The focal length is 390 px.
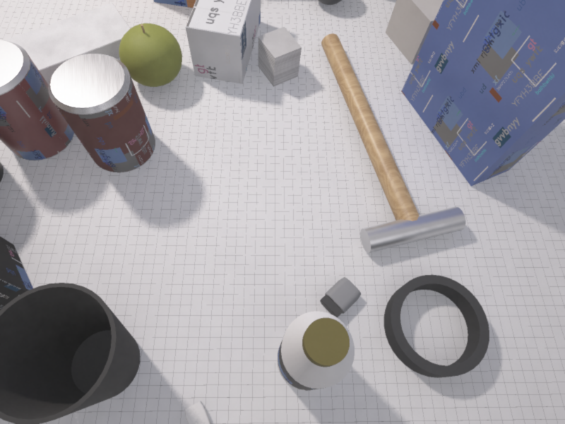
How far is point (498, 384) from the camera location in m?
0.374

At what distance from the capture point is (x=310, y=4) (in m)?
0.592

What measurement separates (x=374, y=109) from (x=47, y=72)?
0.412 metres

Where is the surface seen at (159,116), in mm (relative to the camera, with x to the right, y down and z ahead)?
(-153, -119, 487)

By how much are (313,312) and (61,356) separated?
226 mm

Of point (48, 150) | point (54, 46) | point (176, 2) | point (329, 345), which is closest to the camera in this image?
point (329, 345)

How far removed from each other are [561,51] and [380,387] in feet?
1.069

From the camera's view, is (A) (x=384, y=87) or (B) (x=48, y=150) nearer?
(B) (x=48, y=150)

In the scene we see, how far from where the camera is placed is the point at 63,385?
33.4cm

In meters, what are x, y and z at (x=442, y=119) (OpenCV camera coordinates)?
(0.192, -0.111, 0.472)

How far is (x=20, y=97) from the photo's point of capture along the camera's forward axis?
0.374 metres

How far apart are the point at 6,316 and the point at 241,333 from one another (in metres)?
0.192

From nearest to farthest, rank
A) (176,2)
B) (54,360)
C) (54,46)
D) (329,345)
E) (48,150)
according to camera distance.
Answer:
(329,345) → (54,360) → (48,150) → (54,46) → (176,2)

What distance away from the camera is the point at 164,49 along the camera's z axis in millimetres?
457

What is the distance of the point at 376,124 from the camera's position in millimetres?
471

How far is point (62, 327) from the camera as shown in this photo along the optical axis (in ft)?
1.084

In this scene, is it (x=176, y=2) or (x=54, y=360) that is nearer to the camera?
(x=54, y=360)

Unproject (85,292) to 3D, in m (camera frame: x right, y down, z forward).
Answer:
(-0.141, 0.057, 0.280)

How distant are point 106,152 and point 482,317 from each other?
0.411m

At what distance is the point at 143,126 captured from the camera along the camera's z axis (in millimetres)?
419

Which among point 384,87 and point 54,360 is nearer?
point 54,360

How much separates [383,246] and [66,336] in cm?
30.9

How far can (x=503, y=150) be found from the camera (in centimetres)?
40.4
